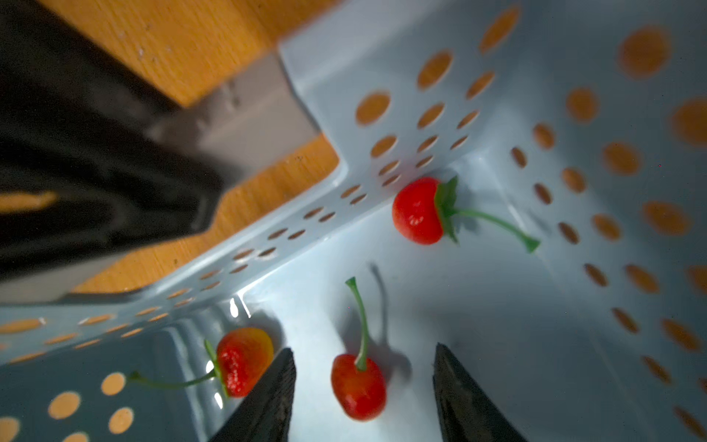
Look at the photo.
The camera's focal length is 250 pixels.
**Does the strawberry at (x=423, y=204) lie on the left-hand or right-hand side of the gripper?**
right

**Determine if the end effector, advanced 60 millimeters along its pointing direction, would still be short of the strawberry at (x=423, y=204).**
no

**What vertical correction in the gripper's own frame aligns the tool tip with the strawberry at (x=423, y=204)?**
47 millimeters up

